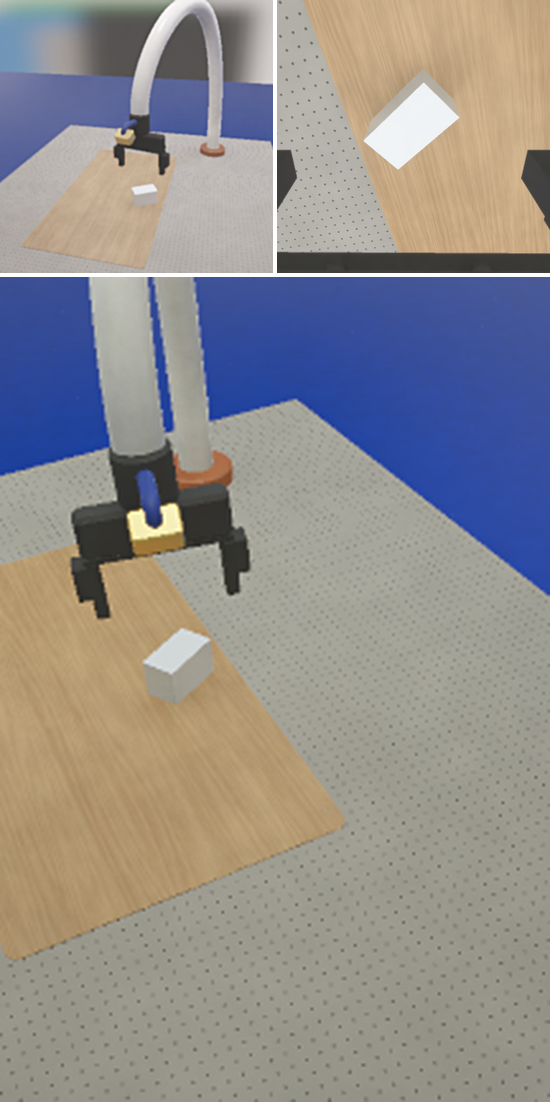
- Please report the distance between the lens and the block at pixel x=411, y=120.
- 18.6cm.
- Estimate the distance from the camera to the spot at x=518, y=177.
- 25.1cm.
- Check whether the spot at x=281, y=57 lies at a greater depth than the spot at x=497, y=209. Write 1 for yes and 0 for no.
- 0
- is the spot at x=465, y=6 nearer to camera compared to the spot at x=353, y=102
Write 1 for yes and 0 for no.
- 1
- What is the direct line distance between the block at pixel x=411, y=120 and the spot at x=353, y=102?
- 6.2cm.
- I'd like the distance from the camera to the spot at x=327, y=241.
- 29.7cm.
